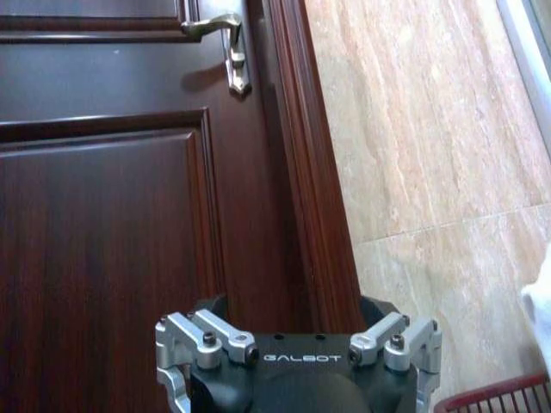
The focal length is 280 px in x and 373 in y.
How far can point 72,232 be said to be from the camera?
17.97 inches

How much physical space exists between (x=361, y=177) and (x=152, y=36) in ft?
1.539

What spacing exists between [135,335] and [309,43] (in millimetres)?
478

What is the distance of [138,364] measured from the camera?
437mm

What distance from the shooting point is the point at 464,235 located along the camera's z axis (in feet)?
1.642

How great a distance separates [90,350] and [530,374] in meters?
0.684

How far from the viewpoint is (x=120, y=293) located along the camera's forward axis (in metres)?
0.454

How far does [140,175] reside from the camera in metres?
0.500

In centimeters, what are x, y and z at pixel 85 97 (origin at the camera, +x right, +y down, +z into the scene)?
(-36.6, -15.3, 51.0)

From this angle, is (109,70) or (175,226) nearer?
(175,226)

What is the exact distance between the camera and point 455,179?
0.524m

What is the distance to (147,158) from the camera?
51.0 cm

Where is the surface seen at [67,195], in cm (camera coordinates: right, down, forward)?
(-36.7, -1.5, 46.7)

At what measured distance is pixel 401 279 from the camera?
45.6cm

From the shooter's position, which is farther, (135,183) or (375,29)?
(375,29)

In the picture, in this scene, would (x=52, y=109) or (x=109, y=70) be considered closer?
(x=52, y=109)

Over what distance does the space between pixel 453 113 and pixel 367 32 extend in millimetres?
212

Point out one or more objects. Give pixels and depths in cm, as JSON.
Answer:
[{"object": "dark wooden door", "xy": [103, 214], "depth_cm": 47.2}]
